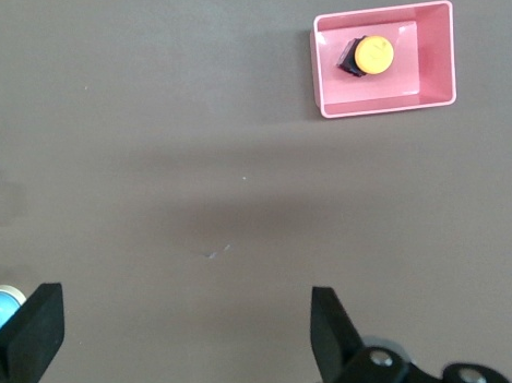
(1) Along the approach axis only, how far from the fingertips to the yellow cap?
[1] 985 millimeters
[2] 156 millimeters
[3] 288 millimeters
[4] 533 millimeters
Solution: [3] 288 millimeters
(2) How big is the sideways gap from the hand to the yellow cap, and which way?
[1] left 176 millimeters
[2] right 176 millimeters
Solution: [2] right 176 millimeters
